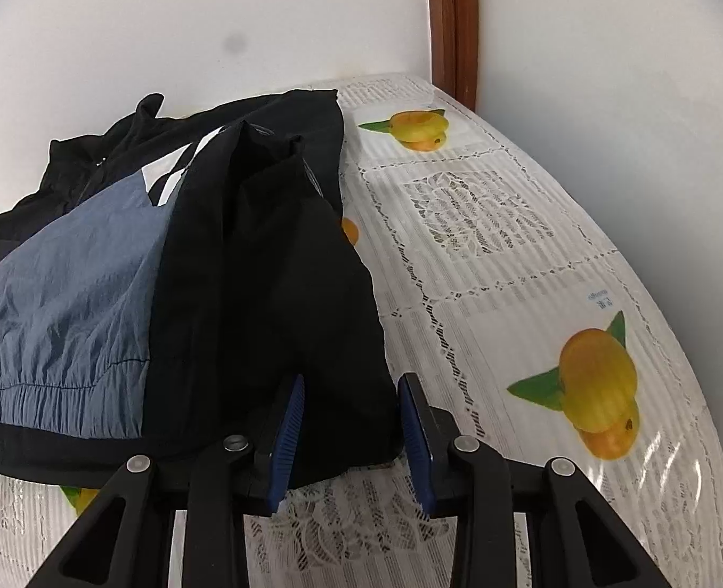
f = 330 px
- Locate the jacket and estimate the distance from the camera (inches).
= (185, 281), 4.1 inches
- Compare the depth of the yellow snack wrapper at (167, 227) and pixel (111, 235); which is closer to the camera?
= No yellow snack wrapper in this image
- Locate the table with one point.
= (531, 308)
